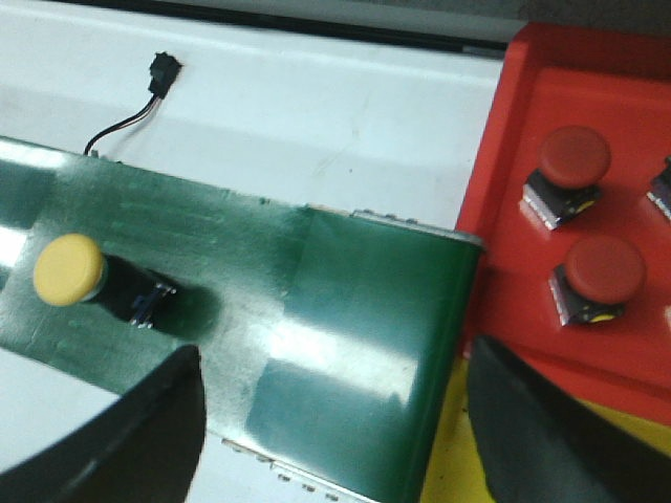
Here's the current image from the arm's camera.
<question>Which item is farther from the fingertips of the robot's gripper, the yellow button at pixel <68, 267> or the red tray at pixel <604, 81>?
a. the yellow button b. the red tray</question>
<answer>b.</answer>
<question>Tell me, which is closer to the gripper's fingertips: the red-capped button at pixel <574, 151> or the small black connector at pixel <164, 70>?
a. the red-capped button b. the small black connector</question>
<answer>a.</answer>
